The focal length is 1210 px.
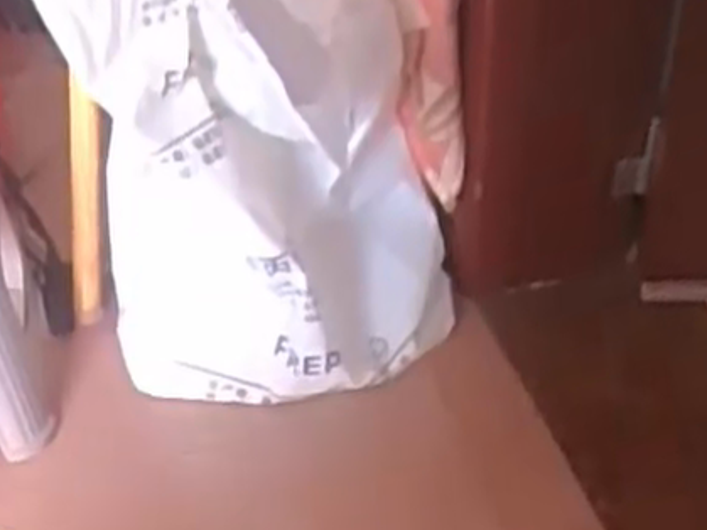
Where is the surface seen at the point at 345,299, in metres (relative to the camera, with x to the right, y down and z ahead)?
(-0.010, 0.040, 1.376)

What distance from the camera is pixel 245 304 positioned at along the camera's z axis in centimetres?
139.7

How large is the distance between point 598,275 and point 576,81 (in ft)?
0.992

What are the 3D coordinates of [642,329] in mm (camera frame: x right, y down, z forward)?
(395, 90, 1664)

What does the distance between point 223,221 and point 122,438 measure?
351mm

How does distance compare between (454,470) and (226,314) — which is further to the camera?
(454,470)

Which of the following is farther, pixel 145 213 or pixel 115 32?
pixel 145 213

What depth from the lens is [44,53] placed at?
188.2cm

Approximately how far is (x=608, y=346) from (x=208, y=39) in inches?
29.68

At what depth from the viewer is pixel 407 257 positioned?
5.010ft

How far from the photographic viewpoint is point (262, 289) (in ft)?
4.525

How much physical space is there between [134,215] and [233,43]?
0.261 meters

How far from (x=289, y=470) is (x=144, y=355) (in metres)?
0.237

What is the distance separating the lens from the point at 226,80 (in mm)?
1261

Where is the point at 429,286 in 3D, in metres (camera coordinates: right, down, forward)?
(0.096, 0.027, 1.529)

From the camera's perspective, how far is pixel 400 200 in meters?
1.540

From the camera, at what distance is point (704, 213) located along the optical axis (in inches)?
62.20

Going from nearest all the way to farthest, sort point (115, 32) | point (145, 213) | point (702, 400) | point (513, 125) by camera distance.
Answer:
point (115, 32) < point (145, 213) < point (513, 125) < point (702, 400)

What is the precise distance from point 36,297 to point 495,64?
64.2 centimetres

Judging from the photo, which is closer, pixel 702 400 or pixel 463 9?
pixel 463 9

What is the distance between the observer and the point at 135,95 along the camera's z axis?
119.5 cm

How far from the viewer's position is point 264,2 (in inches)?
46.64

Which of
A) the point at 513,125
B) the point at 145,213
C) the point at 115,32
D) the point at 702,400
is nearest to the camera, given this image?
the point at 115,32
